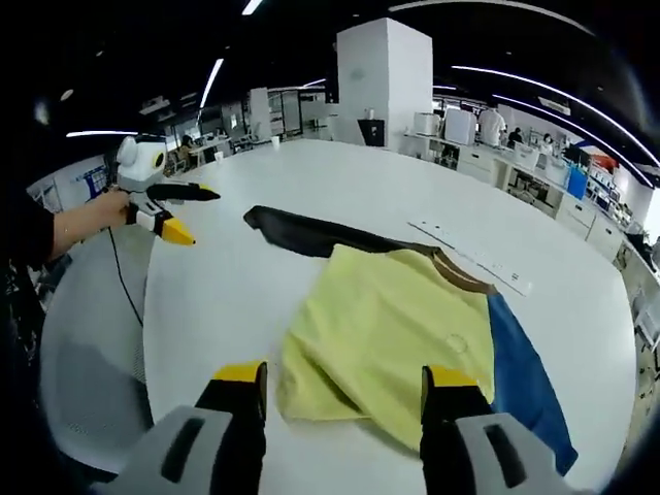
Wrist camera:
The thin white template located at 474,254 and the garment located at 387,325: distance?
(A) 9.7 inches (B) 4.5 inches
(A) 9.7 inches
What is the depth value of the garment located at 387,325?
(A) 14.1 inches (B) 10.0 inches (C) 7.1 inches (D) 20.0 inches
(B) 10.0 inches
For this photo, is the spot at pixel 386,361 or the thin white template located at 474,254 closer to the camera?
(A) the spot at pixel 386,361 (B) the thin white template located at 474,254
(A) the spot at pixel 386,361
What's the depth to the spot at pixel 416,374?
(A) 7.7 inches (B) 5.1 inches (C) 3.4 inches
(A) 7.7 inches
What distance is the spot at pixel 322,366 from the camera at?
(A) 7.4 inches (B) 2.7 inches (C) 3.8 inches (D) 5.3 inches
(A) 7.4 inches
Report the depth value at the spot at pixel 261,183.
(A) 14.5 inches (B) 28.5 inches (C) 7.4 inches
(B) 28.5 inches
